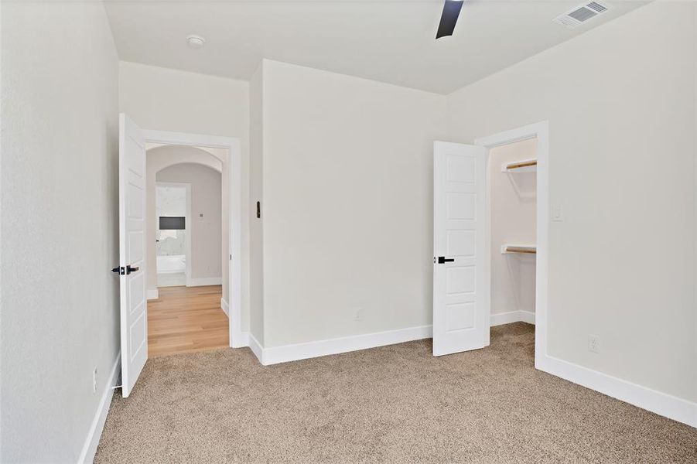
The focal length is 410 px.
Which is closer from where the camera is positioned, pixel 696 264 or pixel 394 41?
pixel 696 264

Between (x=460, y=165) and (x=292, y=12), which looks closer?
(x=292, y=12)

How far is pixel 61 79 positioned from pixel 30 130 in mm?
558

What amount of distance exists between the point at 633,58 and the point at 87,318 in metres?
3.72

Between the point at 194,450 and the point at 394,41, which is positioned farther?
the point at 394,41

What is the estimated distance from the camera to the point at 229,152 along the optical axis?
4.11 metres

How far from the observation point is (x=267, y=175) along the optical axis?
3.64m

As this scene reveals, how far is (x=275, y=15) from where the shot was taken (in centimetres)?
285

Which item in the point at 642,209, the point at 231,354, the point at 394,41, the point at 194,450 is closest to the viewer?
the point at 194,450

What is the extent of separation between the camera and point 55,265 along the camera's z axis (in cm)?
157

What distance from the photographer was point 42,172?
143 centimetres

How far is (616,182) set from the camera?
9.50 ft

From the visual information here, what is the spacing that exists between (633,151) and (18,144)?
3323 millimetres

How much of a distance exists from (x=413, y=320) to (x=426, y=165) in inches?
65.2

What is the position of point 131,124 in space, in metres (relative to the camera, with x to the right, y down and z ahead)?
(-1.62, -0.80, 3.08)

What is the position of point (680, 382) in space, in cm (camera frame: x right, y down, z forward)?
(205, 93, 255)

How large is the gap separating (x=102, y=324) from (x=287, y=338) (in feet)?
5.05

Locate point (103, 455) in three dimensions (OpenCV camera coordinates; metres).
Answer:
(-1.28, 1.17, 2.15)

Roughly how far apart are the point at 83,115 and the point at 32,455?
1.64 metres

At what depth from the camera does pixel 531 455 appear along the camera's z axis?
2.16 m

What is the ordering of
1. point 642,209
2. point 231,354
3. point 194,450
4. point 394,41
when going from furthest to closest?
point 231,354 → point 394,41 → point 642,209 → point 194,450

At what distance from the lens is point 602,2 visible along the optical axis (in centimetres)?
267

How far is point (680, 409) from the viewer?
2.53 m
